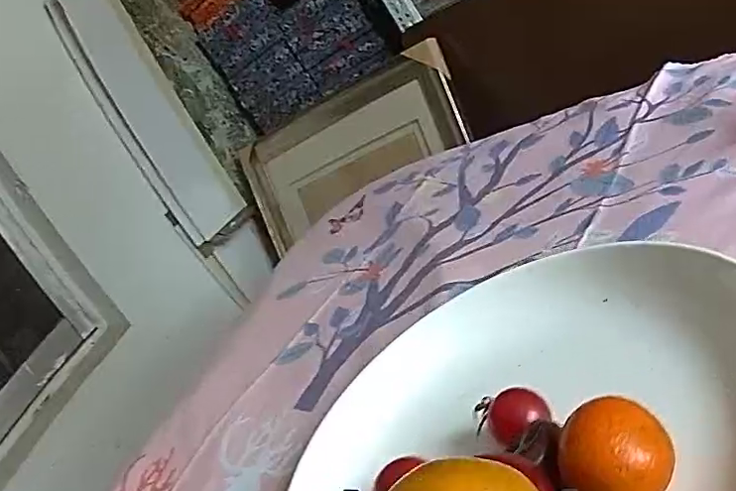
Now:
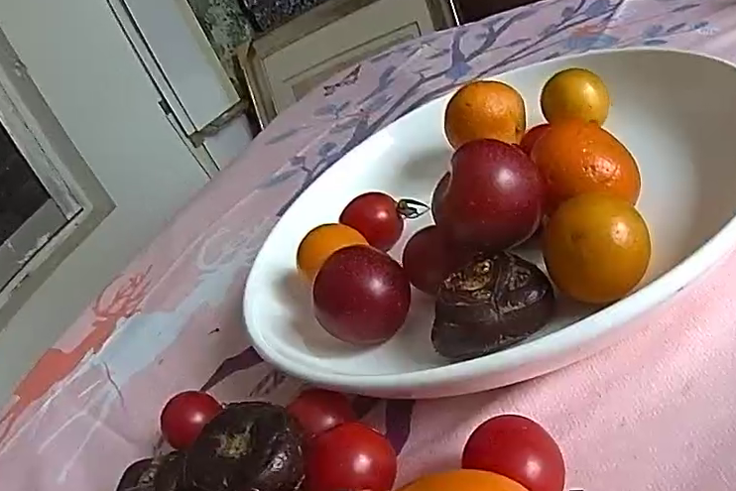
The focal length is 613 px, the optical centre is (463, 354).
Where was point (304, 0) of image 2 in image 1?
[301, 99]
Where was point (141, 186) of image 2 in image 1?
[155, 302]
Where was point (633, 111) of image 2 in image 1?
[659, 331]
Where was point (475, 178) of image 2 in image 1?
out of view
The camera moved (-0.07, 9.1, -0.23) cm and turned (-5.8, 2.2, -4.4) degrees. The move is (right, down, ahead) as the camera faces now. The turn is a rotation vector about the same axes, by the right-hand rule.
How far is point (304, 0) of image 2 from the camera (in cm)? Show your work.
Match in image 1: (301, 99)
Lens distortion: too large to triangulate
Depth by eye ≈ 142.6 cm
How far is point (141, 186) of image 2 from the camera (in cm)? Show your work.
Match in image 1: (155, 302)
Lens distortion: too large to triangulate
Depth by eye ≈ 133.0 cm
